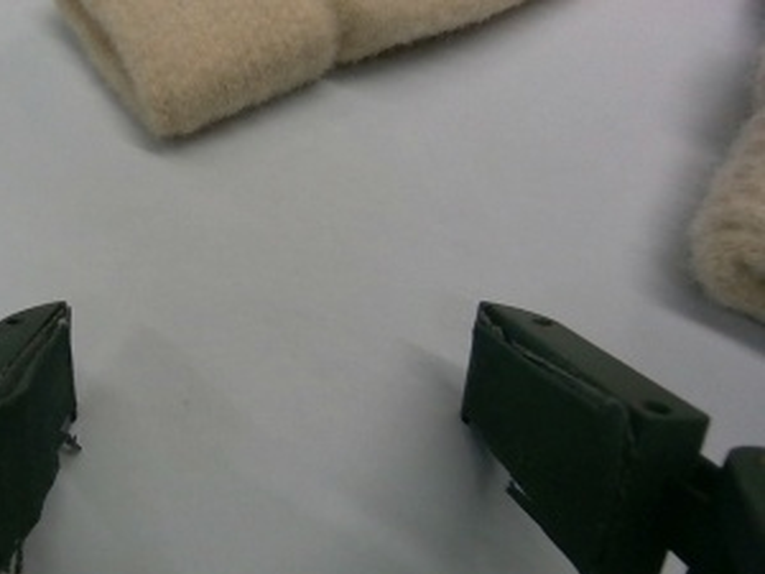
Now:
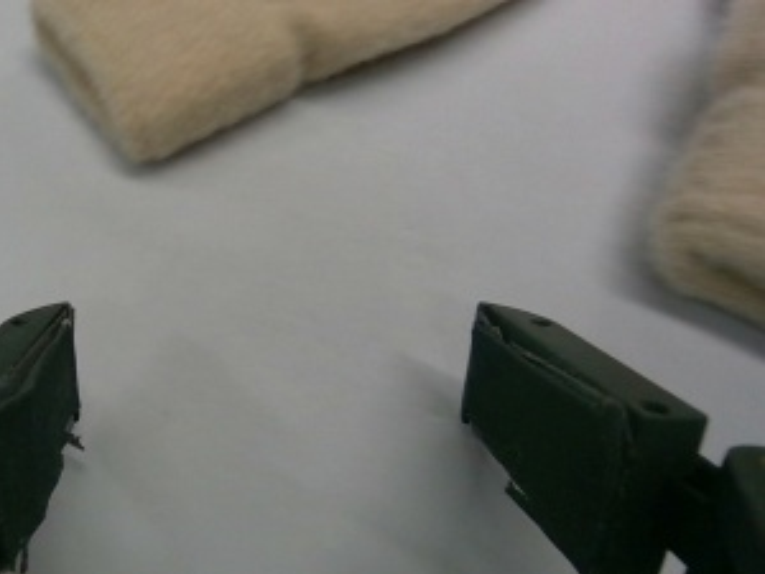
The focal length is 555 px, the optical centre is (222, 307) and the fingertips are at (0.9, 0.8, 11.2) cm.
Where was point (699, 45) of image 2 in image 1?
[741, 49]
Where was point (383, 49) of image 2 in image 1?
[421, 33]
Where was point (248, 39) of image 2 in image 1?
[284, 12]
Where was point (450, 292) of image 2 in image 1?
[478, 289]
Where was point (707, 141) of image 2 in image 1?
[754, 148]
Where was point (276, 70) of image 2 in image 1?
[311, 47]
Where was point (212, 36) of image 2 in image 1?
[247, 7]
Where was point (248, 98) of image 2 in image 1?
[280, 75]
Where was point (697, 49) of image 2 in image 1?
[738, 53]
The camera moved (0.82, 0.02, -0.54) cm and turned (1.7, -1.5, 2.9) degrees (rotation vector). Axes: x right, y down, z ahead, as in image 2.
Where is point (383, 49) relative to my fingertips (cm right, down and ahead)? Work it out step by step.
In image 1: (421, 33)
Lens distortion: small
With the camera's turn undone = (421, 33) rotated by (-1.7, 1.5, -2.9) degrees = (421, 41)
Shift in x = 421 - 383 = 38 px
Pixels from centre = 421 - 222 = 199 px
Depth = (focal length * move right - pixels from centre * move ahead) / shift = (555 * 0.82 - 199 * (-0.54)) / 38 = (455.1 - (-107.46)) / 38 = 562.56 / 38 = 14.8 cm
Right of the camera = (x - centre x) * depth / focal length = (383 - 222) * 14.8 / 555 = 4.3 cm
Down from the camera = (y - centre y) * depth / focal length = (49 - 307) * 14.8 / 555 = -6.9 cm
From the fingertips = (right, down, depth) - fingertips = (4.3, -6.9, 14.8) - (0.9, 0.8, 11.2) = (3.4, -7.7, 3.6) cm
Between the fingers? no
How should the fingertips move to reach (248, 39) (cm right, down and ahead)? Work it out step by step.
In image 1: (284, 12)
Lens distortion: small
With the camera's turn undone = (284, 12) rotated by (-1.7, 1.5, -2.9) degrees = (283, 29)
Shift in x = 283 - 248 = 35 px
Pixels from centre = 283 - 222 = 61 px
Depth = (focal length * move right - pixels from centre * move ahead) / shift = (555 * 0.82 - 61 * (-0.54)) / 35 = (455.1 - (-32.94)) / 35 = 488.04 / 35 = 13.9 cm
Right of the camera = (x - centre x) * depth / focal length = (248 - 222) * 13.9 / 555 = 0.7 cm
Down from the camera = (y - centre y) * depth / focal length = (39 - 307) * 13.9 / 555 = -6.7 cm
From the fingertips = (right, down, depth) - fingertips = (0.7, -6.7, 13.9) - (0.9, 0.8, 11.2) = (-0.2, -7.5, 2.7) cm
Between the fingers? no
